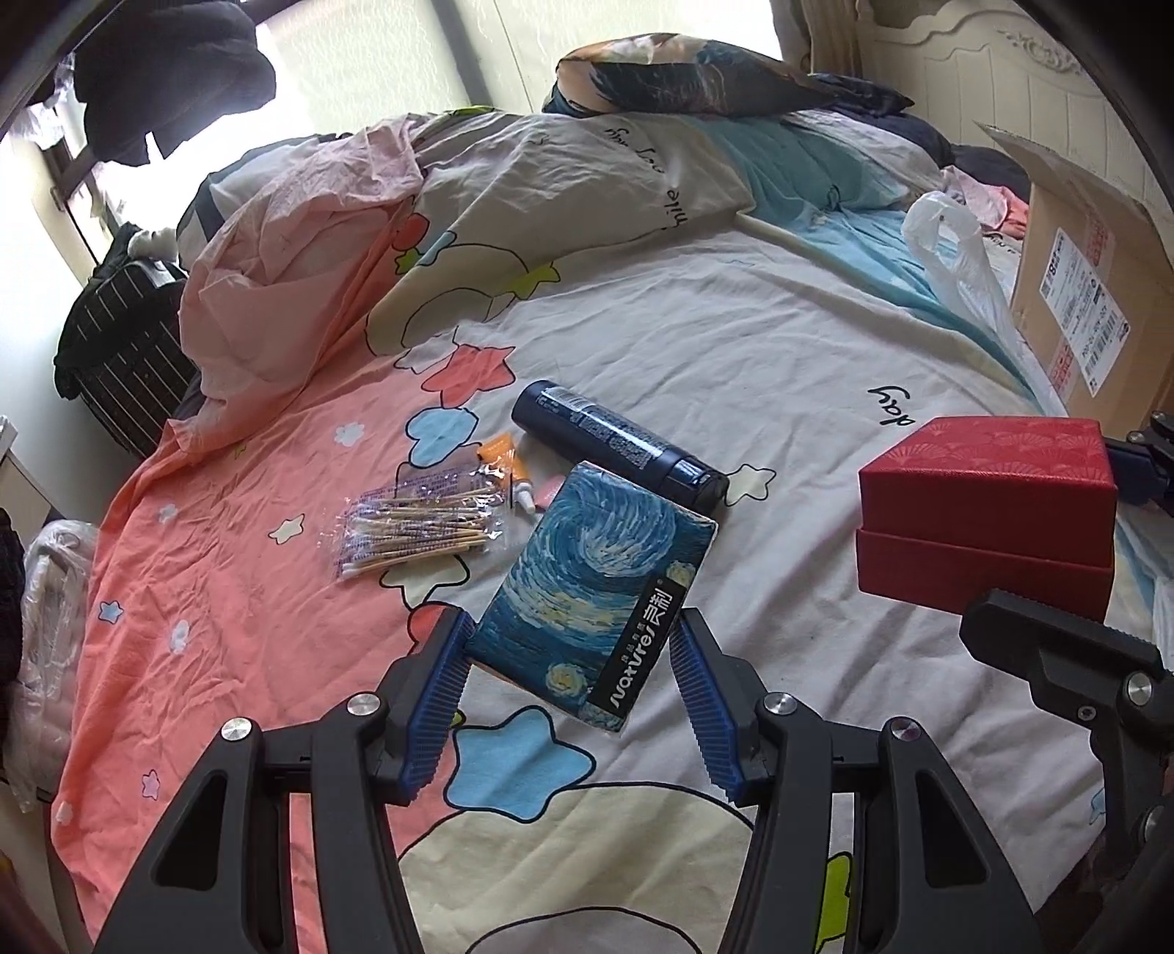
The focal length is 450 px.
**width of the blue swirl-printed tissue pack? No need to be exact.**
4 cm

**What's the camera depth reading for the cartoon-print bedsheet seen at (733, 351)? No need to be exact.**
29 cm

